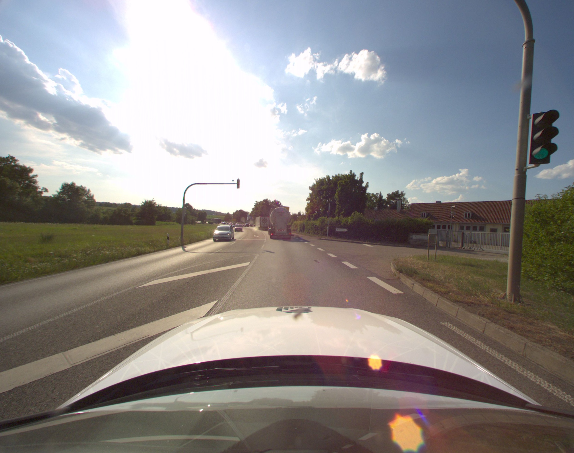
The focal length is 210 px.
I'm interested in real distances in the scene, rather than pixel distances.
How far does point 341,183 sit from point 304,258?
23414 millimetres

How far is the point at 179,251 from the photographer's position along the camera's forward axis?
13841 mm

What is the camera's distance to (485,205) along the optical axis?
45.0 metres

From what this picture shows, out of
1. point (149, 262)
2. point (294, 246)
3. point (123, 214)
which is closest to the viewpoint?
point (149, 262)

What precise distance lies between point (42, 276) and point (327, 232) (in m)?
25.1

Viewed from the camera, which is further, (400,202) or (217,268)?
(400,202)

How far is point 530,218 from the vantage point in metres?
5.85

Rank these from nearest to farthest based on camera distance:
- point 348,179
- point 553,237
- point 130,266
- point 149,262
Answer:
point 553,237 → point 130,266 → point 149,262 → point 348,179

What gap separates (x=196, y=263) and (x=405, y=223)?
2285cm

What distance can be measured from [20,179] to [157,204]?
36743 millimetres

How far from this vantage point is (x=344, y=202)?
3103 centimetres

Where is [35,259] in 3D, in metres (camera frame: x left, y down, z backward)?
(9.65, 1.27, -8.10)

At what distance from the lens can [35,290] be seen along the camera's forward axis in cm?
541

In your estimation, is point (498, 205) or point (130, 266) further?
point (498, 205)

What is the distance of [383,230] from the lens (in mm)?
24837

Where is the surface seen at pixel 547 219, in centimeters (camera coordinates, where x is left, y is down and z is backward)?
(-698, -17, -584)

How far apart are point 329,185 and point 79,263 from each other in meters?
33.5

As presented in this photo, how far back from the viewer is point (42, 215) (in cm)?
4188

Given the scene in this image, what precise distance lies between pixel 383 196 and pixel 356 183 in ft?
166

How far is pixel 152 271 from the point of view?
24.6 feet

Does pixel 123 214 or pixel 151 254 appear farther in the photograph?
pixel 123 214

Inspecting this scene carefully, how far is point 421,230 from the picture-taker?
24.3 m

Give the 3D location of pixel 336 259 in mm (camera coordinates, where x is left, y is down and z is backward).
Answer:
(-2103, 1563, -9912)
